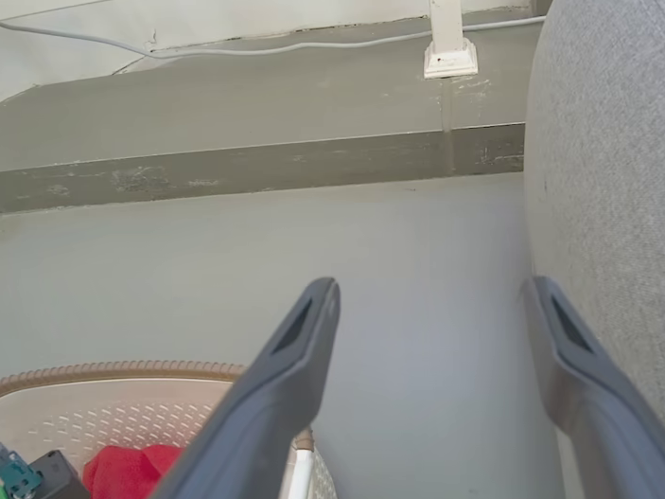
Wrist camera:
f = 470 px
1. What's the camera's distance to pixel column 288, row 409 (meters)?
0.082 m
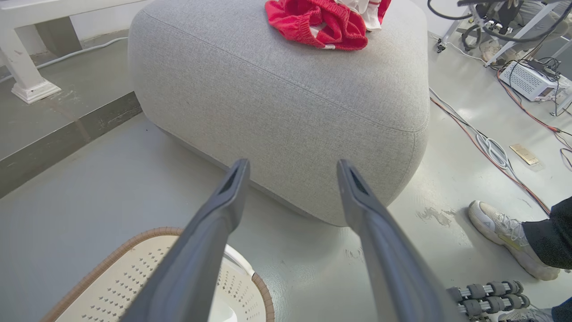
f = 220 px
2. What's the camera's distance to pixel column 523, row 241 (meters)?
0.547 m
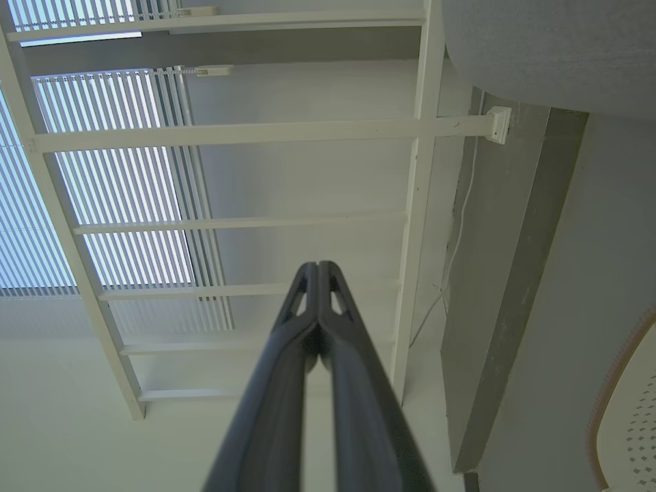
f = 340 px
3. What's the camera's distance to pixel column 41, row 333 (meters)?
1.043 m
